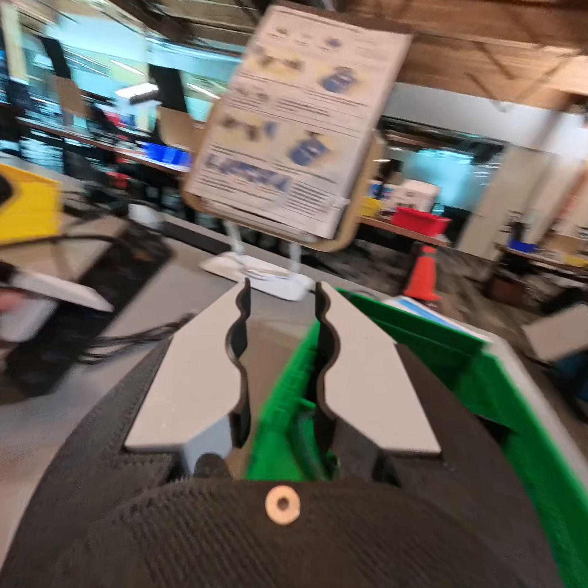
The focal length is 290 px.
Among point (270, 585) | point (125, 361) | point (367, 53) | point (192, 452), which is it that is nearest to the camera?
point (270, 585)

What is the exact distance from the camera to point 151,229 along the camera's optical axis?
756mm

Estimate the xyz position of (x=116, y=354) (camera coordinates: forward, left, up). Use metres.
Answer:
(0.323, 0.208, -0.071)

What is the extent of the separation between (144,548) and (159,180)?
8.515 ft

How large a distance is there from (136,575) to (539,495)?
29.1 centimetres

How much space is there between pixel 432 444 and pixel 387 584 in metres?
0.03

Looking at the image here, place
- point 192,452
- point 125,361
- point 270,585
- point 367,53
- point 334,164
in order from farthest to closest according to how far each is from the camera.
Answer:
point 367,53 > point 334,164 > point 125,361 > point 192,452 > point 270,585

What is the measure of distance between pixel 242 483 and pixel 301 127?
1.924 ft

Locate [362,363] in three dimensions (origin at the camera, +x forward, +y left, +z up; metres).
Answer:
(0.085, -0.020, -0.021)

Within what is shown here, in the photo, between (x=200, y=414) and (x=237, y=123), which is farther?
(x=237, y=123)

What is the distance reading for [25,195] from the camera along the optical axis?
0.48 metres

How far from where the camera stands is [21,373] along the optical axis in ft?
0.74

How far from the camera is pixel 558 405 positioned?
1.90 meters

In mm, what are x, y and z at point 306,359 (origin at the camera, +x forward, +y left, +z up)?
(279, -12, -64)

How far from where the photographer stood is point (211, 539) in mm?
43

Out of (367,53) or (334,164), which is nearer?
(334,164)

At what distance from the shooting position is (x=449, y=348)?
39.2 cm

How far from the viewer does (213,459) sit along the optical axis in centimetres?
5.8

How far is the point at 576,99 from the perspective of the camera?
5.34 meters

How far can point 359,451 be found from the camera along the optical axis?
66 mm

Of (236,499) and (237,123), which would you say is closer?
(236,499)

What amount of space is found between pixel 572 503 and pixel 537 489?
28 mm
